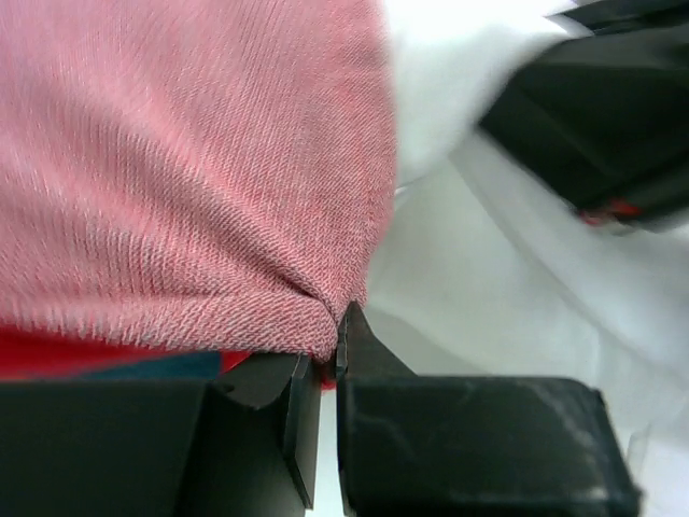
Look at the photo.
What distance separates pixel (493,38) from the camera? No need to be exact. I'd say 14 cm.
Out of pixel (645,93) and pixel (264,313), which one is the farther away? Farther: pixel (645,93)
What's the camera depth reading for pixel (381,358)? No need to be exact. 9 cm from the camera.
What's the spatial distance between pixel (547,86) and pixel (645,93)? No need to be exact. Straight line: 3 cm.
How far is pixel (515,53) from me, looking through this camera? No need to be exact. Somewhere near 14 cm.
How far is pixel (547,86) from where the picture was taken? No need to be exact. Roughly 14 cm.
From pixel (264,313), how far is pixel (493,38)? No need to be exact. Just about 12 cm.
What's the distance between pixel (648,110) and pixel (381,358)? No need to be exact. 12 cm or so.
